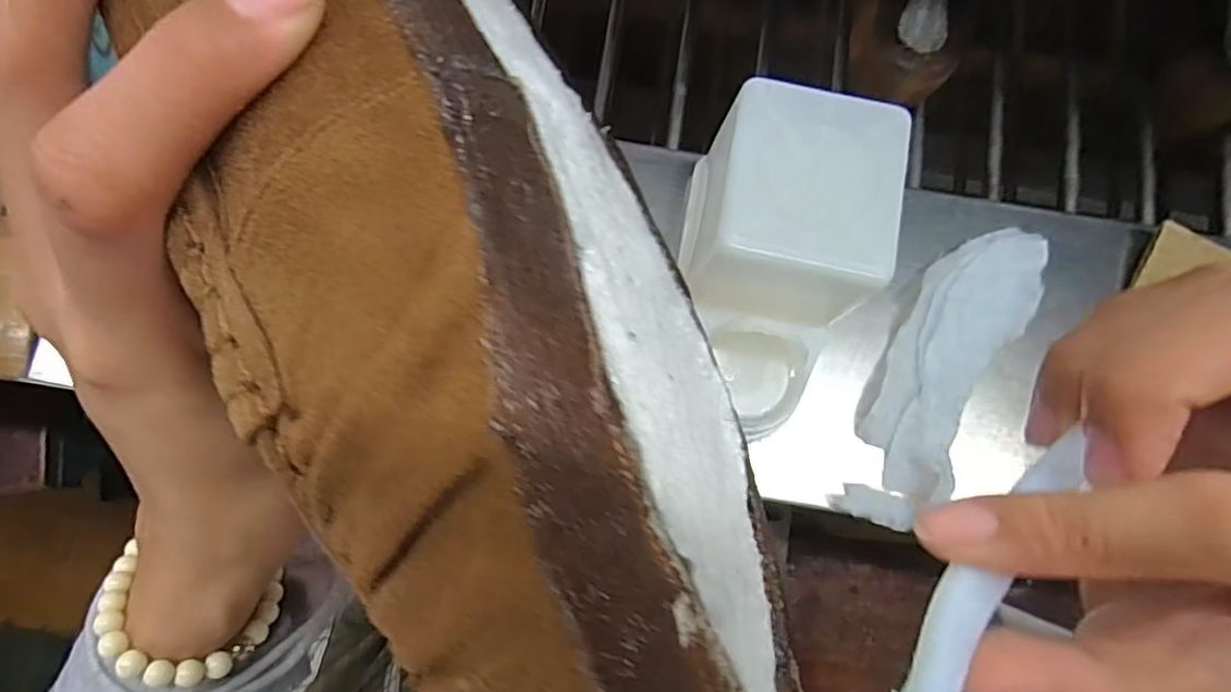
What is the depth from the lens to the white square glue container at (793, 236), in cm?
37.7
